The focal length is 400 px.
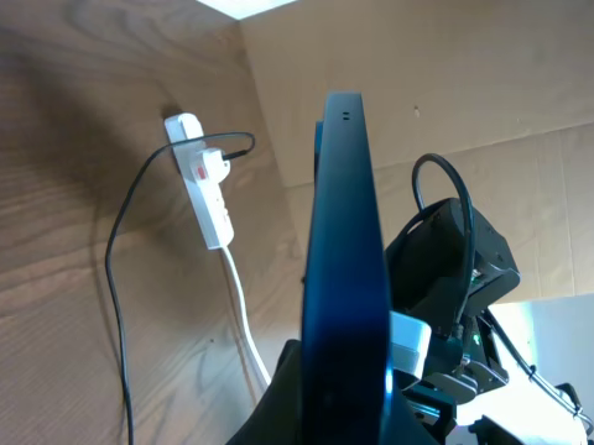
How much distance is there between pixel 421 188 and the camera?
931 mm

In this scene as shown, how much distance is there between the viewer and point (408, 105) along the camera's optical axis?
88.6 centimetres

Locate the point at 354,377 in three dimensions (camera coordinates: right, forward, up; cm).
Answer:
(0.8, 5.6, -2.2)

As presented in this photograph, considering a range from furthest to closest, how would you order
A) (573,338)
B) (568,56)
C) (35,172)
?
(573,338) > (568,56) > (35,172)

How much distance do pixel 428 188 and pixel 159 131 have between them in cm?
61.2

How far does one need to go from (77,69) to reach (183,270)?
269mm

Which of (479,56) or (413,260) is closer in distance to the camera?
(413,260)

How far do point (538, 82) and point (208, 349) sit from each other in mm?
820

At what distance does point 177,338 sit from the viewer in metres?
0.53

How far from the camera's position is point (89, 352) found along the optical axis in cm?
40.1

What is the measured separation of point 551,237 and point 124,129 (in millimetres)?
893

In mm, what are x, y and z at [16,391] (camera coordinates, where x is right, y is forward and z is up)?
(-216, 332, -131)

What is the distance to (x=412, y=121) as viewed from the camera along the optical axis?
2.935 feet

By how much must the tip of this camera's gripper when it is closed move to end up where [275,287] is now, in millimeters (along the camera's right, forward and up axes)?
(-52, 770, -104)

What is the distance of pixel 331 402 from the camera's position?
5.7cm

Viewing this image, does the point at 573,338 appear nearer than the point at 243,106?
No

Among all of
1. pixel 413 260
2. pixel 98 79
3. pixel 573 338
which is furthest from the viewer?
pixel 573 338

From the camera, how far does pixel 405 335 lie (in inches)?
6.35

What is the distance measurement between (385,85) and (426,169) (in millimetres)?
213

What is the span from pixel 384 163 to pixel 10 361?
2.574 feet

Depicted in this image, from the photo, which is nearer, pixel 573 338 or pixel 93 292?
pixel 93 292

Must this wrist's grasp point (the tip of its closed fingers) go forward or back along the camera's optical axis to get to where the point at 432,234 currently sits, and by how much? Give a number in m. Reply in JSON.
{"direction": "forward", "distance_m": 0.153}

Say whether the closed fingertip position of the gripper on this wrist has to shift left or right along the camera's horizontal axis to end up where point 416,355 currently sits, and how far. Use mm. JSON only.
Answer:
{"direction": "right", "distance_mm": 40}

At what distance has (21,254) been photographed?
35.8 cm

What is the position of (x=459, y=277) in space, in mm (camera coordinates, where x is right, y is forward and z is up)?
(96, 228, -32)

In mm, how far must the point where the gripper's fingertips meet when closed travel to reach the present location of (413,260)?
173

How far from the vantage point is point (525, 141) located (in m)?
0.84
